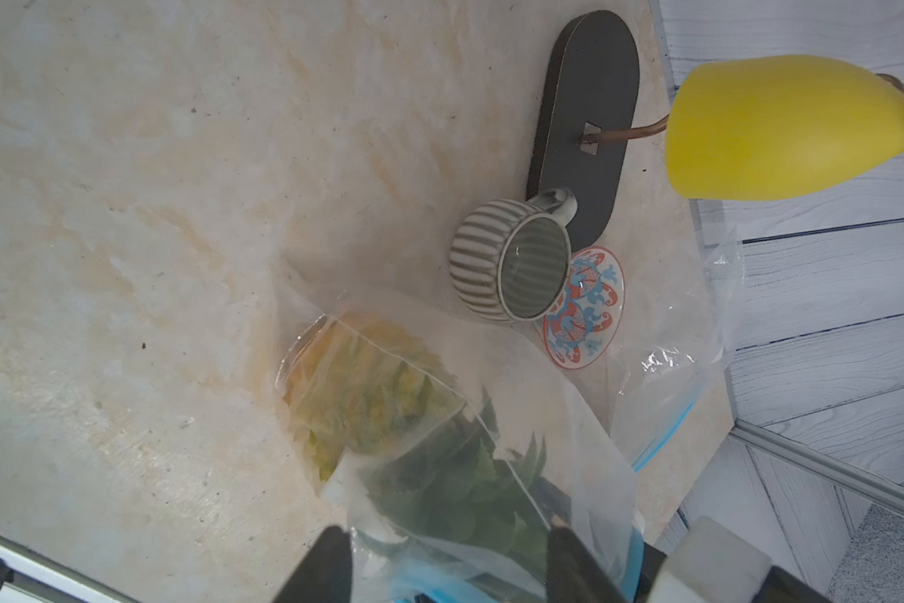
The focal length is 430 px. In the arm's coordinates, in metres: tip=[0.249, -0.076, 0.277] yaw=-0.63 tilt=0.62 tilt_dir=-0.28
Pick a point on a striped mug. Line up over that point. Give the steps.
Striped mug: pixel (491, 244)
Where the gripper would land: (229, 289)
Gap right in the image ≈ 0.183 m
Gap up in the image ≈ 0.023 m
Image right, in the arm's axes = (cos(yaw), sin(yaw)) = (cos(-0.63), sin(-0.63)) = (0.808, -0.589)
Image up, in the arm's axes = (-sin(yaw), cos(yaw)) = (0.589, 0.808)
Move = gap right × image right + gap up × image up = 0.183 × (0.808, -0.589) + 0.023 × (0.589, 0.808) = (0.161, -0.089) m
Goal = tip + move = (0.249, -0.076) + (0.161, -0.089) = (0.410, -0.165) m
Length of the move = √(0.161² + (-0.089)²) = 0.184 m
Lined up before moving (within 0.02 m)? 0.184 ≥ 0.02, so no
